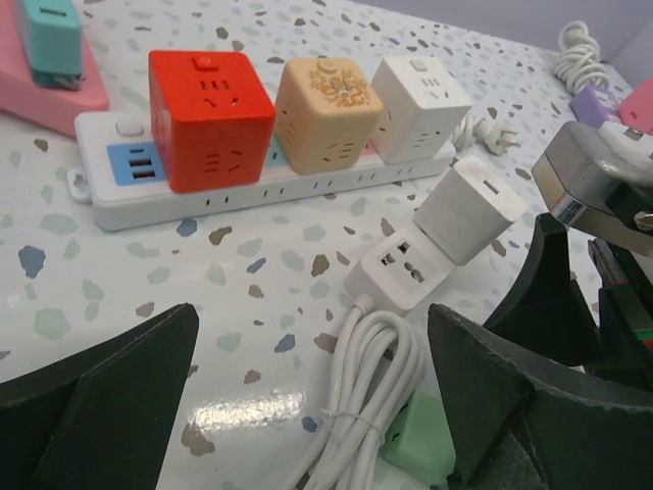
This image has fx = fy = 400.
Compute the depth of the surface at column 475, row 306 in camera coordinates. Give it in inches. 12.4 inches.
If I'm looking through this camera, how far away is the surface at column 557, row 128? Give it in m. 0.529 metres.
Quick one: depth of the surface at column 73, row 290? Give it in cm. 22.5 centimetres.
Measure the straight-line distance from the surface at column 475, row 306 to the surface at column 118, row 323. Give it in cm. 25.3 centimetres.
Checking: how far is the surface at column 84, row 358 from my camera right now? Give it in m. 0.093 metres.
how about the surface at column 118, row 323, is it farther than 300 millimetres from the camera No.
